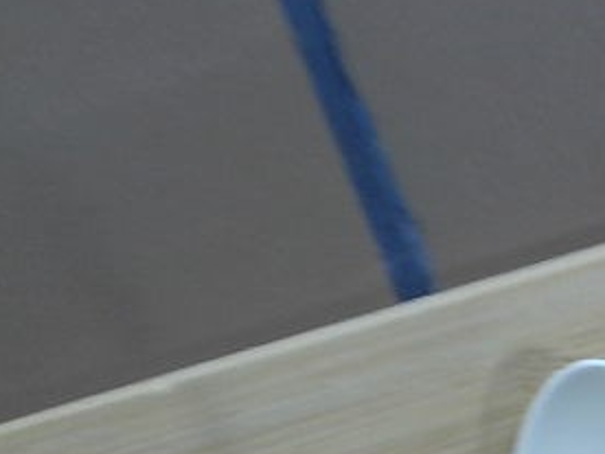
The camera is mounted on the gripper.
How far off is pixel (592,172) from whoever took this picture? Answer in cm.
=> 23
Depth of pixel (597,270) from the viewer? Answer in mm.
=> 211
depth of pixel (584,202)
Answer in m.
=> 0.22
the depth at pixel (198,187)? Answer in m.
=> 0.24
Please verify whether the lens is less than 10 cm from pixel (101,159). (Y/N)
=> N
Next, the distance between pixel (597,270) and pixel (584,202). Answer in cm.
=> 2
